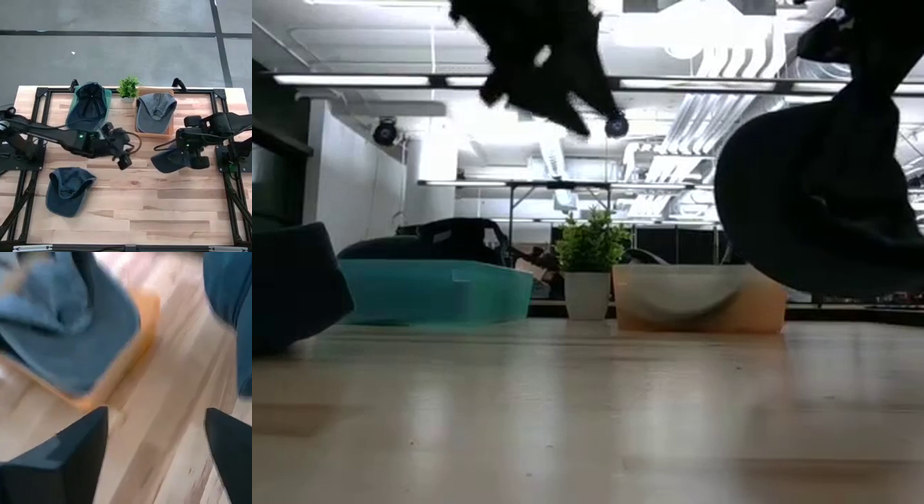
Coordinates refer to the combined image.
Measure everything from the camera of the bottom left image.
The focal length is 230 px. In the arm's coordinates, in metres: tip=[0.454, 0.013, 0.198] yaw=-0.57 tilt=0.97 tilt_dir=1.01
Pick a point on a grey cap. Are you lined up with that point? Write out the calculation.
Grey cap: at (66, 335)
Spot straight below the gripper: (151, 490)
Offset right in the image ≈ -0.118 m
Offset up in the image ≈ 0.190 m
Image right, in the arm's axes = (cos(yaw), sin(yaw)) = (cos(-0.57), sin(-0.57)) = (0.842, -0.540)
Image up, in the arm's axes = (-sin(yaw), cos(yaw)) = (0.540, 0.842)
Move = offset right × image right + offset up × image up = -0.118 × (0.842, -0.540) + 0.190 × (0.540, 0.842) = (0.003, 0.224) m
New position = tip + move = (0.454, 0.013) + (0.003, 0.224) = (0.457, 0.237) m
Distance to move = √(0.003² + 0.224²) = 0.224 m
Lined up (within 0.02 m)? 0.224 ≥ 0.02, so no
